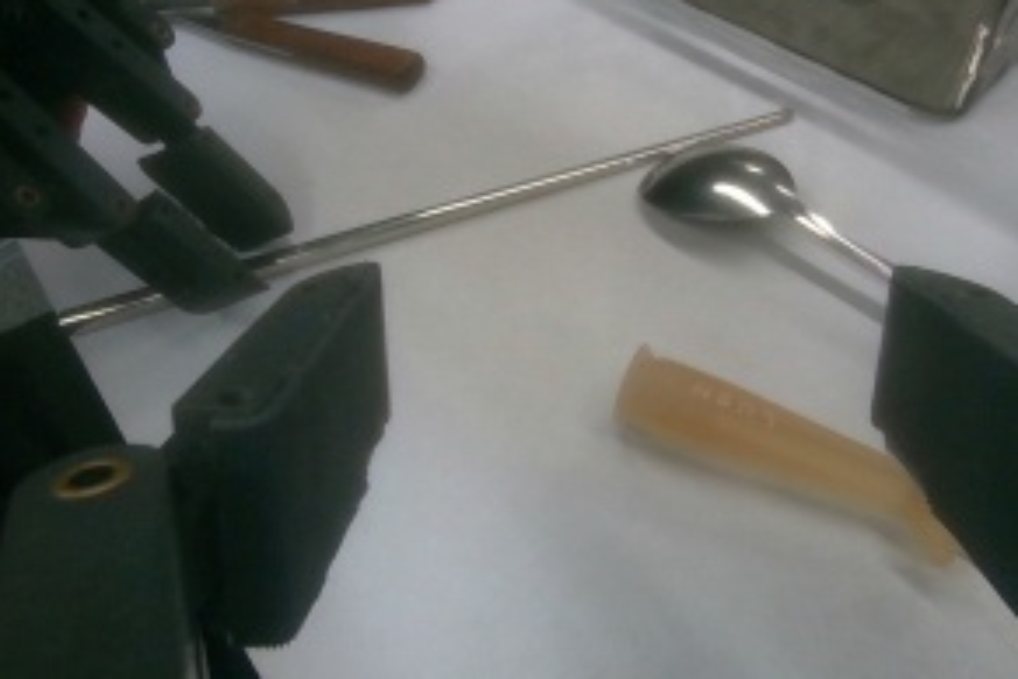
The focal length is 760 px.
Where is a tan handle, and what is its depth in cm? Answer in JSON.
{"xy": [701, 414], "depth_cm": 17.7}
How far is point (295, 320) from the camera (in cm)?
8.4
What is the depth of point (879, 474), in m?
0.17
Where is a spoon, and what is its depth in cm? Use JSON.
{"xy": [715, 183], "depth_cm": 23.0}
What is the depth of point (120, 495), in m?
0.06
